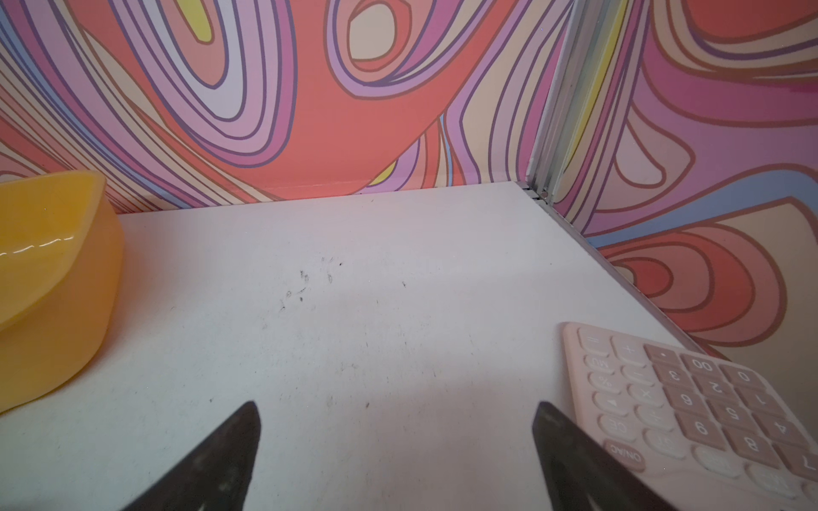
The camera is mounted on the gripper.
Q1. The pink calculator @ (x=691, y=419) is the target. How far do I shift sideways and vertically to align?
A) right: 0.167 m, then down: 0.062 m
B) right: 0.167 m, then up: 0.062 m
C) left: 0.167 m, then up: 0.062 m
D) left: 0.167 m, then down: 0.062 m
A1. A

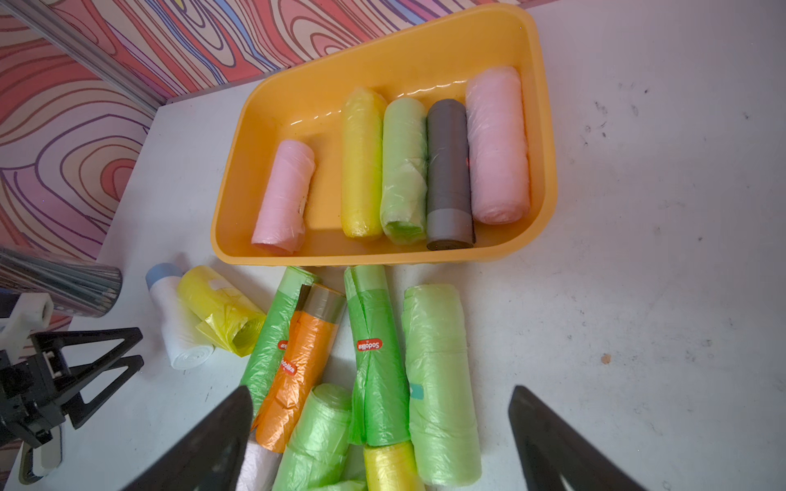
Q2. The shallow orange-yellow plastic storage box @ (x=421, y=62) is the target. How far do I shift sideways and vertically to align?
A) right: 0.048 m, then down: 0.124 m
B) left: 0.048 m, then down: 0.124 m
C) right: 0.048 m, then up: 0.124 m
D) left: 0.048 m, then up: 0.124 m
A2. C

